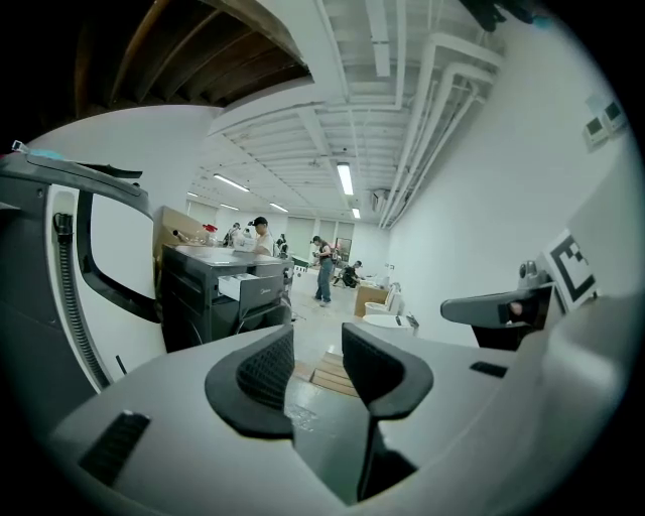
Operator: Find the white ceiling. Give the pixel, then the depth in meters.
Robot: (x=292, y=126), 1.71 meters
